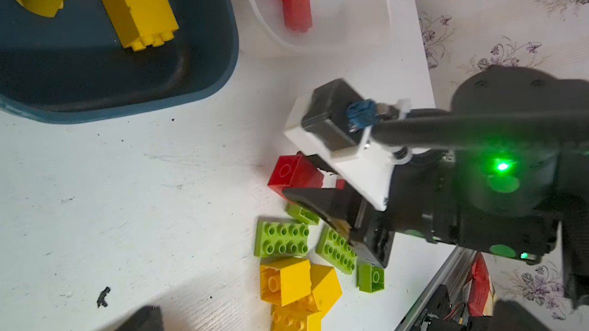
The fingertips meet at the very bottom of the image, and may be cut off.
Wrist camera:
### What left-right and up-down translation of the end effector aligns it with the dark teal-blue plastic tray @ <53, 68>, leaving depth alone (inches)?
left: 7.3 in, up: 0.8 in

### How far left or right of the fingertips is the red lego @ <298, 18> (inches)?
left: 1.5 in

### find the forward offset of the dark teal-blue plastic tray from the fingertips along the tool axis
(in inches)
roughly 6.2 in

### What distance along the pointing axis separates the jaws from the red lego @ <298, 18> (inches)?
roughly 13.7 in

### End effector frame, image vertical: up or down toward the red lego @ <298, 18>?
up

